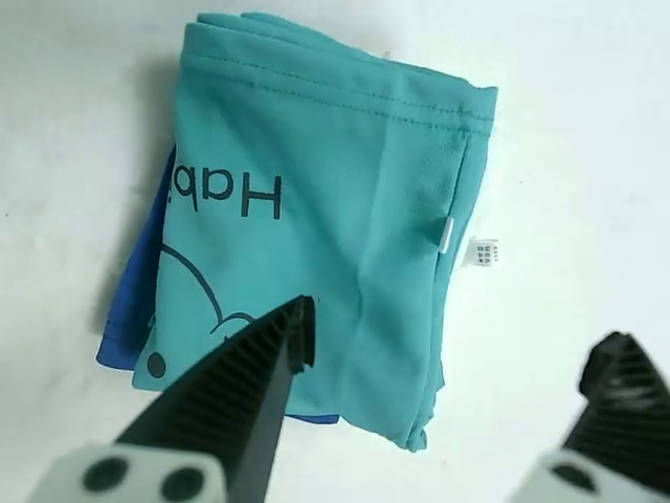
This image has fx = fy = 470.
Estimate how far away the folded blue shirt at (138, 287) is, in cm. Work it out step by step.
Actual size ≈ 10.3 cm
Edges: (116, 368), (174, 157)
Apparent size = sqrt((174 - 116)^2 + (368 - 157)^2) = 219 px
Depth = focal length * actual size / apparent size = 470 * 10.3 / 219 = 22.1 cm
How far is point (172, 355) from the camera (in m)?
0.209
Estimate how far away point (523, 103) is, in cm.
27.0
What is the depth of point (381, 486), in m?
0.298
